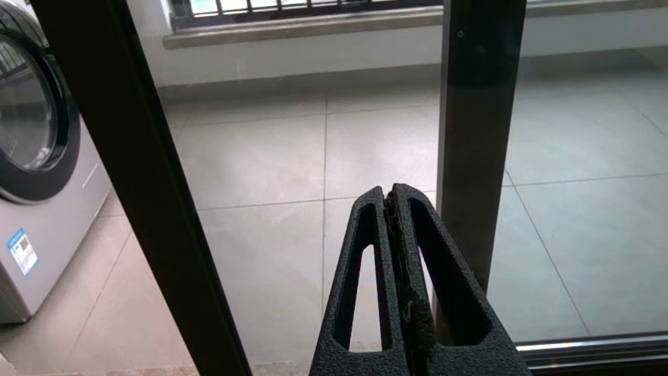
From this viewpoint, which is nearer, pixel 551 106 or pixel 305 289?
pixel 551 106

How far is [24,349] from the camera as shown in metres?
1.176

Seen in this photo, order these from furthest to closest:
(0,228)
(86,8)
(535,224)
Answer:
1. (0,228)
2. (535,224)
3. (86,8)

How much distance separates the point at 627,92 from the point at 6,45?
125.6cm

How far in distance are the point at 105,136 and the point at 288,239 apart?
0.938ft

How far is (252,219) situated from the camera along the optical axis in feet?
2.345

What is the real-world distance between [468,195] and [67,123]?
1150 mm

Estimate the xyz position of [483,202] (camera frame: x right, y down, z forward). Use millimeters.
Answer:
(205, 21, 669)

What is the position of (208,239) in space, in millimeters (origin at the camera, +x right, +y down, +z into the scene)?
(-188, 78, 724)

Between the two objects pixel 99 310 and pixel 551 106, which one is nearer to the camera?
pixel 551 106

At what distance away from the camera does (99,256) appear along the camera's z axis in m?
1.405

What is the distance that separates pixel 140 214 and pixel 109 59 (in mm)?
213

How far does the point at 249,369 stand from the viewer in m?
0.895

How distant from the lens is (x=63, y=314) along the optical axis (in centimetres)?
124.9

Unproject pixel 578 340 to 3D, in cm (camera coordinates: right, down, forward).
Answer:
(43.9, 27.6, 85.1)

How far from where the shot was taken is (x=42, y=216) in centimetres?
124.6

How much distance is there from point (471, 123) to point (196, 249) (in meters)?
0.415

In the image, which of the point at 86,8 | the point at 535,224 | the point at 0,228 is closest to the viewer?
the point at 86,8

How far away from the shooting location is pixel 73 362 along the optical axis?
1.137 metres

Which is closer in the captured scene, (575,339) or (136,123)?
(136,123)

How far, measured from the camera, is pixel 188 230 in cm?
67.9

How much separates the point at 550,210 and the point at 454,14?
31.9 cm

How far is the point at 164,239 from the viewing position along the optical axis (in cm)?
68.6
